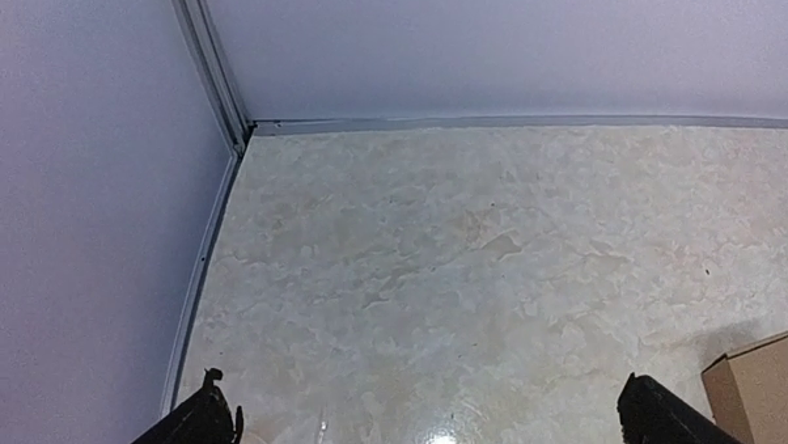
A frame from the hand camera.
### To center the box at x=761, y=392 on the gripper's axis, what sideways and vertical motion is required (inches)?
right 11.9, down 8.4

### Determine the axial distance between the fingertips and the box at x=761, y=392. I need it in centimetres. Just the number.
12.7

